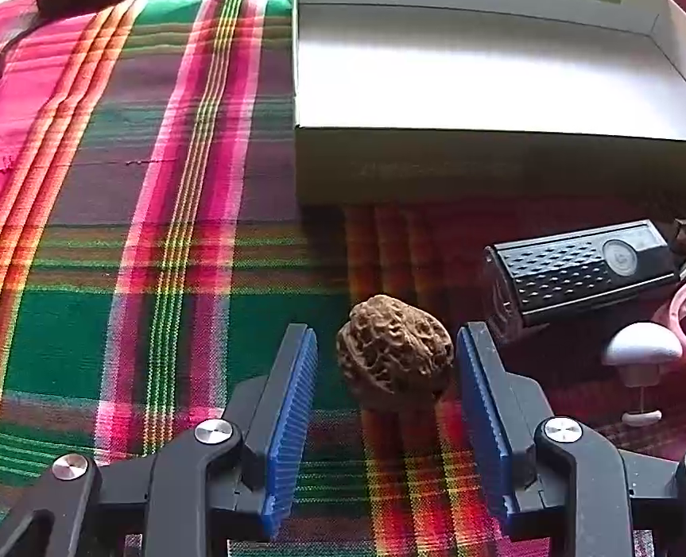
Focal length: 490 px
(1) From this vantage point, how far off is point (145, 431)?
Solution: ~125 millimetres.
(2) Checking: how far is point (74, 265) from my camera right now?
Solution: ~151 millimetres.
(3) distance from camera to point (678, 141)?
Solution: ~147 millimetres.
